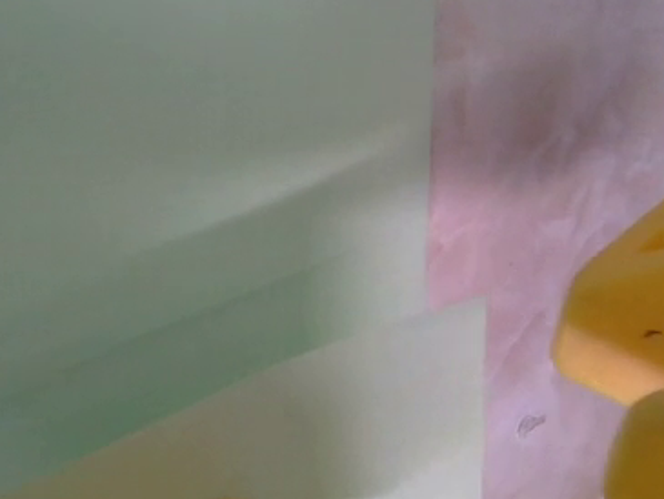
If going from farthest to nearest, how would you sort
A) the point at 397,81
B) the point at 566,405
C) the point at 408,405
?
1. the point at 566,405
2. the point at 408,405
3. the point at 397,81

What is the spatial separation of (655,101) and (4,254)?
0.163 m

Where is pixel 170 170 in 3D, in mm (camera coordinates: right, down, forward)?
(-20, -10, 90)

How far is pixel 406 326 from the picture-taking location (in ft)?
0.430

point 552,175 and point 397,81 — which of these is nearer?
point 397,81

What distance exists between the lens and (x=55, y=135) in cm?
7.9

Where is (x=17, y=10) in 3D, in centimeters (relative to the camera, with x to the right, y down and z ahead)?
(-3.2, -2.4, 7.3)

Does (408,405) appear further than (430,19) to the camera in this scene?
Yes

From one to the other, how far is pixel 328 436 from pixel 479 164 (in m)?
0.057

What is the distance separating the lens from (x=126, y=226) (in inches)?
3.44

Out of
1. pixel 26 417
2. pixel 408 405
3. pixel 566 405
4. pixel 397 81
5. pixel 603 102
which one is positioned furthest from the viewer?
pixel 566 405

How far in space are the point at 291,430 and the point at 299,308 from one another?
0.021 metres

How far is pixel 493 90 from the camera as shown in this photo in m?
0.133

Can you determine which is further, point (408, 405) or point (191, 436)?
point (408, 405)

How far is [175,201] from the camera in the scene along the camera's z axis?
3.59 inches

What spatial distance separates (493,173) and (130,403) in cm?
8.2

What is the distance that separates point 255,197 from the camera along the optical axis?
100mm

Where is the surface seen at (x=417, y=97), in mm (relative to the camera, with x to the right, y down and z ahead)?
(14, -25, 119)

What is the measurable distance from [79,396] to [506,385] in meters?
0.105

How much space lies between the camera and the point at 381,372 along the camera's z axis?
12.9 cm

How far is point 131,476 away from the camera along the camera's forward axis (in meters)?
0.095

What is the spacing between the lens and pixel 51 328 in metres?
0.084

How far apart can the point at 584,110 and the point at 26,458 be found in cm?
13.1
